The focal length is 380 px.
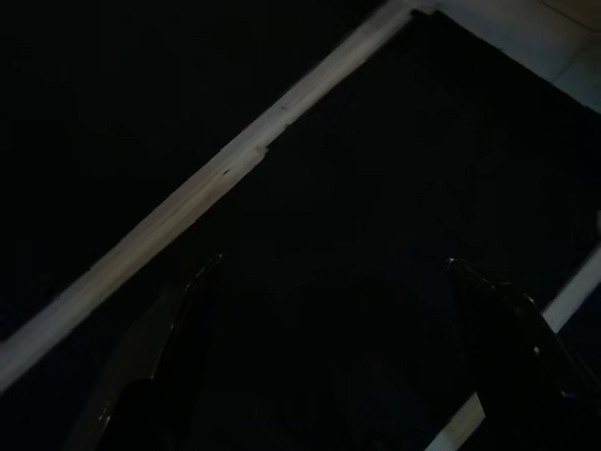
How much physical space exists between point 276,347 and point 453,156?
32.9cm

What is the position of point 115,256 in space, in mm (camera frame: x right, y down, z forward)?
(-231, 38, 466)

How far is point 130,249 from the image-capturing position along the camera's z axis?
46.8cm

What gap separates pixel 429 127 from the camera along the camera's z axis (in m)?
0.516

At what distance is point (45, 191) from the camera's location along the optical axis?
495 mm

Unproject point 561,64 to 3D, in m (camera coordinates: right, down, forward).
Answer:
(0.374, -0.236, 0.554)

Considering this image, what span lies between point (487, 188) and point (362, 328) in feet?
0.786

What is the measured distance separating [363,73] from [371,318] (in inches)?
13.56

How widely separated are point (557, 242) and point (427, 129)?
0.697ft

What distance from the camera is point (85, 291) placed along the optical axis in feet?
1.492

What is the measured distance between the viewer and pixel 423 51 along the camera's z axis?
0.562 meters

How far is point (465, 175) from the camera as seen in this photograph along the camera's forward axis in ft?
1.607

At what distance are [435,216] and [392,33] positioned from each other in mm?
294

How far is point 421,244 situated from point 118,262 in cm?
36.8

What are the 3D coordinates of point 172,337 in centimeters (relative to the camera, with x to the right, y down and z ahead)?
(-2.6, 2.2, 7.3)

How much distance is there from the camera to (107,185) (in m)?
0.495

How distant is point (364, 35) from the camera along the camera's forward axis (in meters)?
0.574

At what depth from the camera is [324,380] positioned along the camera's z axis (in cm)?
41.6
